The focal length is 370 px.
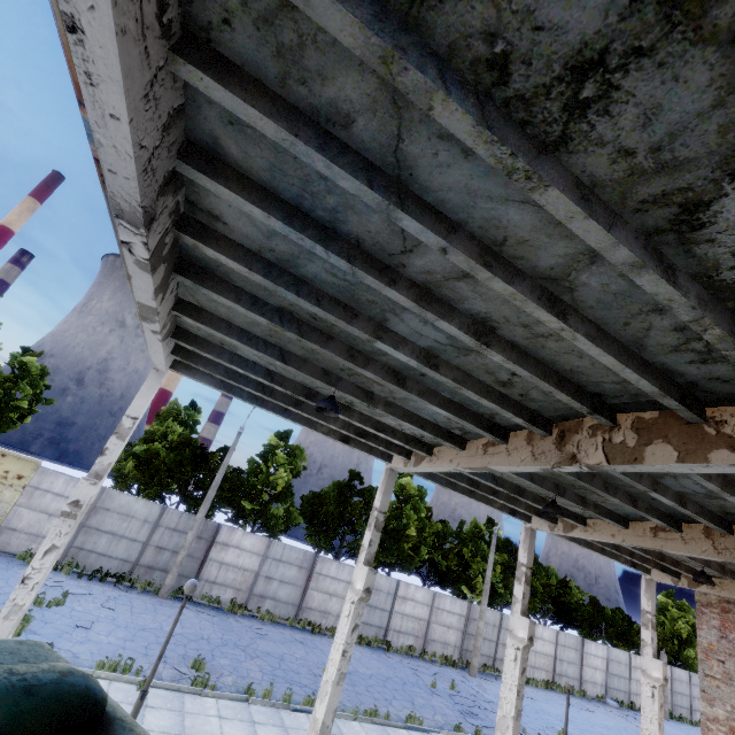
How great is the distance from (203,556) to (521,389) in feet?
66.3

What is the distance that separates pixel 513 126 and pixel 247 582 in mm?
23665

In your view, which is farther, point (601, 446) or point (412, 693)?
point (412, 693)

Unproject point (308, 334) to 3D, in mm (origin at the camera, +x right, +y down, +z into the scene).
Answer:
(-973, -538, 6043)

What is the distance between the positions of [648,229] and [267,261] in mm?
4129

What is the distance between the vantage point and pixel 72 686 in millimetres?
2711

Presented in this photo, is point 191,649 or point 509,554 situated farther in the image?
point 509,554

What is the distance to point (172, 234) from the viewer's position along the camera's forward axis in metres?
4.59

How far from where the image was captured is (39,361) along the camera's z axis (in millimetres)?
71125

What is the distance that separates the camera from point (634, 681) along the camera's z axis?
3103 cm

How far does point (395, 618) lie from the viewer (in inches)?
923

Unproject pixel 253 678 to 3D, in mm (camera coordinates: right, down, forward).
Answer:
(-4062, 11042, 13062)

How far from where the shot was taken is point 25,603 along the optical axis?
6.91 metres

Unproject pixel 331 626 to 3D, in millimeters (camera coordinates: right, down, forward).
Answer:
(-2129, 15239, 21625)

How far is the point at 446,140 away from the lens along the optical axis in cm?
279

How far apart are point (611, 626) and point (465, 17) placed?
5234cm

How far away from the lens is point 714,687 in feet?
42.2

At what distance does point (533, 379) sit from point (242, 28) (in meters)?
4.85

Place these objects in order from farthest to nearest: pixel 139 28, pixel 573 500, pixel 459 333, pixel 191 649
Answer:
1. pixel 191 649
2. pixel 573 500
3. pixel 459 333
4. pixel 139 28

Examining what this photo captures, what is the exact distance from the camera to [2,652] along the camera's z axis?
129 inches

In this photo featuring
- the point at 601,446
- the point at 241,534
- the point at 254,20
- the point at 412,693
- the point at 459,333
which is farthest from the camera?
the point at 241,534

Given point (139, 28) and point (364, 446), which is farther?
point (364, 446)

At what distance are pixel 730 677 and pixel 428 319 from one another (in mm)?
18109
